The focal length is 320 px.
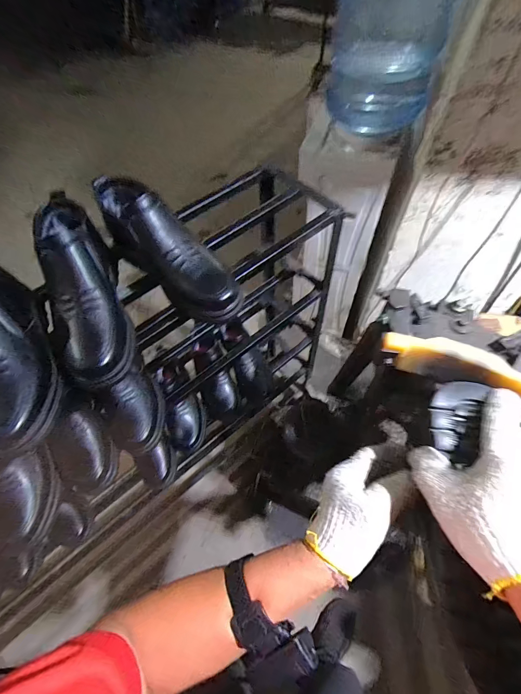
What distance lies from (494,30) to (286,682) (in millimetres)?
1670

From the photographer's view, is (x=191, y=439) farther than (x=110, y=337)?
Yes

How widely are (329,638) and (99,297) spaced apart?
3.985 feet

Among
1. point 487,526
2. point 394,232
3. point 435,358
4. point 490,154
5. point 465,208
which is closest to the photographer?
point 487,526

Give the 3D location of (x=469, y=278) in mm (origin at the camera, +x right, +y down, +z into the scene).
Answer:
(740, -242, 1143)

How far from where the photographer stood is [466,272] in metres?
1.128

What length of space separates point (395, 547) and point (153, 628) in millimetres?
1145

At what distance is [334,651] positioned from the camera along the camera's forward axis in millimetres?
985

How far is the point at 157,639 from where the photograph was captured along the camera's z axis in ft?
1.069

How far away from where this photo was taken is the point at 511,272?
1074 millimetres

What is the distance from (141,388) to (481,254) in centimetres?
109.9

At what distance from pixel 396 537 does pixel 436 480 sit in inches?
44.50

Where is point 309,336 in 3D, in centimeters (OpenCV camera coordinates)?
(15.5, -3.4, 102.8)

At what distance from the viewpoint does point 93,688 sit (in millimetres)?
254

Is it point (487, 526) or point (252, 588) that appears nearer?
point (487, 526)

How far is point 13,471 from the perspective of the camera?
559mm

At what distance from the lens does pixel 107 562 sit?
119.0 cm

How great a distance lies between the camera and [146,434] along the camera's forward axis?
622mm

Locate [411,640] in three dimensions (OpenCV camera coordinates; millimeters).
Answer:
(499, 974, 1072)

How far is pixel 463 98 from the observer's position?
705mm

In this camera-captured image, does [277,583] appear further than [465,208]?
No

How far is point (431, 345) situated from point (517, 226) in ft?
2.604

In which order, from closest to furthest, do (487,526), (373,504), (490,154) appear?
(487,526)
(373,504)
(490,154)
